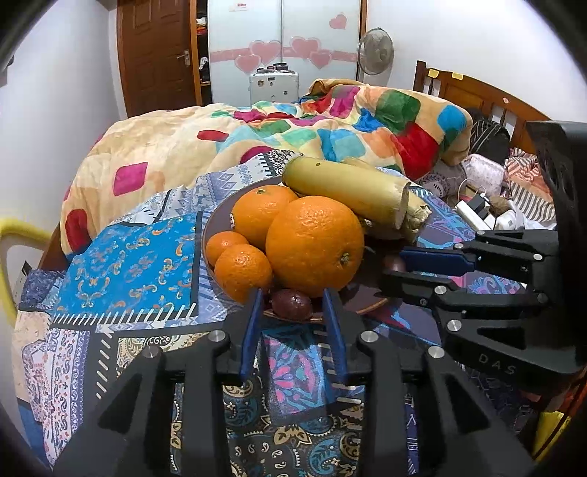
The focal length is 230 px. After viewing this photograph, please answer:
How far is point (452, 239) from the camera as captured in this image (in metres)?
0.210

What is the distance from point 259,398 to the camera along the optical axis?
0.363 ft

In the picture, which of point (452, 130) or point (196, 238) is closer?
point (196, 238)

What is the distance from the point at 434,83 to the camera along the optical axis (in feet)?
3.385

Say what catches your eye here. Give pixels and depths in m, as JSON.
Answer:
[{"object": "dark brown plate", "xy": [217, 217], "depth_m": 0.213}, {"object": "biggest", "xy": [314, 244], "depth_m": 0.122}, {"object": "colourful quilt", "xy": [330, 121], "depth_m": 0.581}, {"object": "fan", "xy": [376, 51], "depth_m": 1.171}, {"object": "table", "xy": [147, 250], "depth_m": 0.200}]

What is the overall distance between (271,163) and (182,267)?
247mm

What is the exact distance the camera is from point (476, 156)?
0.655m

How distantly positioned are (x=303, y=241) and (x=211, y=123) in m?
0.650

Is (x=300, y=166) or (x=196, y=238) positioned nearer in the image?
(x=300, y=166)

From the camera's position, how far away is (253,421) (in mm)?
99

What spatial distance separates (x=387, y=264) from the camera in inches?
5.99

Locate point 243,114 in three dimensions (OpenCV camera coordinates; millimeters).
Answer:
(-203, -485, 784)

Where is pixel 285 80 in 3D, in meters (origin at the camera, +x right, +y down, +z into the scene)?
(-0.063, -1.110, 1.326)

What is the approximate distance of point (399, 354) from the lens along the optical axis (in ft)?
0.227

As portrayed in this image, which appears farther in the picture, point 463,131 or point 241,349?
point 463,131

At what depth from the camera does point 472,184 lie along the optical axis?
2.243ft

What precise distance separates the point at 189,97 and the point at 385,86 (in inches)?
76.75

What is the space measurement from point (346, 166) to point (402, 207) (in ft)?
0.176
